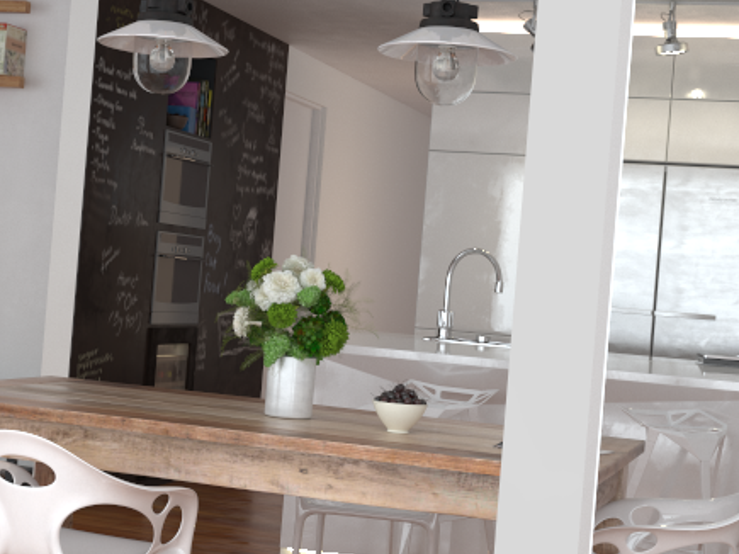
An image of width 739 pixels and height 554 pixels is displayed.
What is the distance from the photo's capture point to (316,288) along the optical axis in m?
4.04

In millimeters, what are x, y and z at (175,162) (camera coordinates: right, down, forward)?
(-977, -578, 7556)

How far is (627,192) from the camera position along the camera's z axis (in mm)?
7495

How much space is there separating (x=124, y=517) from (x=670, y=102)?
3.29 meters

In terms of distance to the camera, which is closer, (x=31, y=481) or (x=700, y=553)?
(x=31, y=481)

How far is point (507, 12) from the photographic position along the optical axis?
7.49 metres

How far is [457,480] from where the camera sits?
3552 mm

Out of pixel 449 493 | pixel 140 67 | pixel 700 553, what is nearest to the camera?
pixel 449 493

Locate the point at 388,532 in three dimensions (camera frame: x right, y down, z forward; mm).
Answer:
(70, 978, 5772)

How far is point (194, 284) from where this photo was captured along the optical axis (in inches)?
311

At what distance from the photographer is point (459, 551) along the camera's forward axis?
229 inches

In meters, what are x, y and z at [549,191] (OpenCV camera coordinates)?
(0.19, -0.09, 1.58)

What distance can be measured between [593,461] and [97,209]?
5389mm

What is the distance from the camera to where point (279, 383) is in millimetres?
4069

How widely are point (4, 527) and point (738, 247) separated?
4.68 meters

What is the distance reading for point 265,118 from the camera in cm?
874

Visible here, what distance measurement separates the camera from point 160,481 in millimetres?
7687

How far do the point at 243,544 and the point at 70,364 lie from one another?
1169 mm

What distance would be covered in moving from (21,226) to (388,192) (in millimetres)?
4396

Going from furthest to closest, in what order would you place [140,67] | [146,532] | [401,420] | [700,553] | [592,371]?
[146,532] > [700,553] > [140,67] > [401,420] > [592,371]

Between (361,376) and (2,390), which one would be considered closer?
(2,390)

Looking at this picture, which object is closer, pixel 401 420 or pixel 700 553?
pixel 401 420

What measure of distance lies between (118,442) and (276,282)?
24.0 inches
